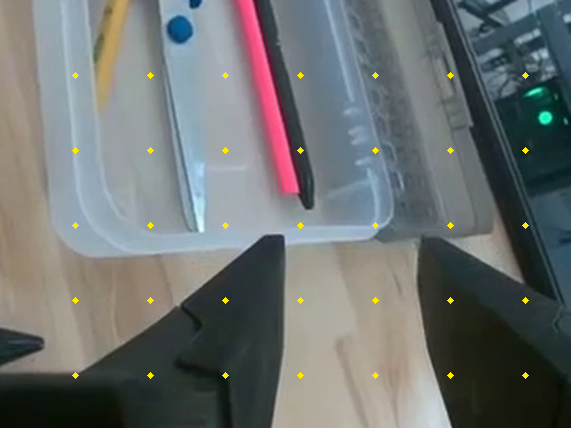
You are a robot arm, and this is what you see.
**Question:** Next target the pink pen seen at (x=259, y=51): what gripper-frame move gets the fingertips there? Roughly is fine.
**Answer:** 1 in to the left, 1 in up and 6 in forward.

